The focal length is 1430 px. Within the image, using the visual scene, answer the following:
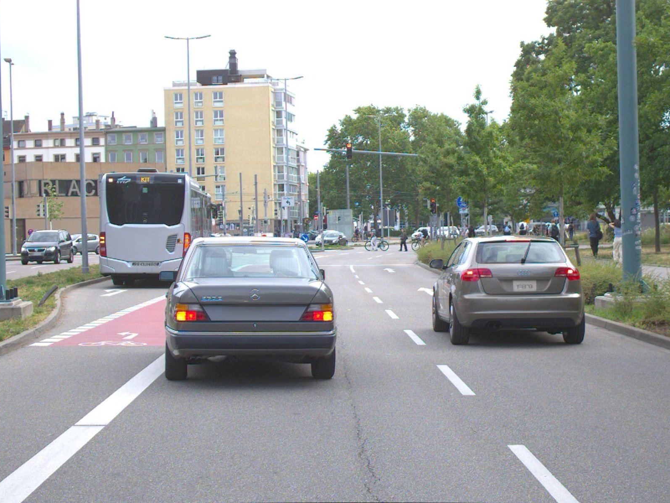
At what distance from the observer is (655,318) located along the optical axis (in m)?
22.5

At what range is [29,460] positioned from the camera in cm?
940

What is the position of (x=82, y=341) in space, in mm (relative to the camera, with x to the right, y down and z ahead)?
(-3403, 1207, 19380)

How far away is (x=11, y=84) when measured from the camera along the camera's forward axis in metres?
23.5

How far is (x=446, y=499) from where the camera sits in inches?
320

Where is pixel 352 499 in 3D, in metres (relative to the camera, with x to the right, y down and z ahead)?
(0.10, 1.39, 8.10)

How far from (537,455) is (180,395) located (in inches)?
175

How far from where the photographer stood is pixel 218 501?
7998mm

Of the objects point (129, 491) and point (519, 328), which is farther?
point (519, 328)

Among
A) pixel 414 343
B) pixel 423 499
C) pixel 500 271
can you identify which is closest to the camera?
pixel 423 499

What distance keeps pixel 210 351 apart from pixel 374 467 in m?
4.19

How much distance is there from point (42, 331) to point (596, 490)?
12.6 meters

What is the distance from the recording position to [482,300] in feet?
58.6

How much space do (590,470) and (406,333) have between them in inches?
478

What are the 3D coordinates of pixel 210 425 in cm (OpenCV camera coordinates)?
(-98, 135, 1123)

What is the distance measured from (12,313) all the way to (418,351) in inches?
316

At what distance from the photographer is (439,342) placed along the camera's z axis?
1927 centimetres

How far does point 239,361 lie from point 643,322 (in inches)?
394

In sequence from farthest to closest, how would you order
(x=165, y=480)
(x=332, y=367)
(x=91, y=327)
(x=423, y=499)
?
(x=91, y=327)
(x=332, y=367)
(x=165, y=480)
(x=423, y=499)

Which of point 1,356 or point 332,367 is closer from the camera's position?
point 332,367

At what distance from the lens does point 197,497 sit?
8.18m

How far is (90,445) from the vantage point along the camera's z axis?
33.1ft

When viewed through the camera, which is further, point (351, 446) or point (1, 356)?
point (1, 356)
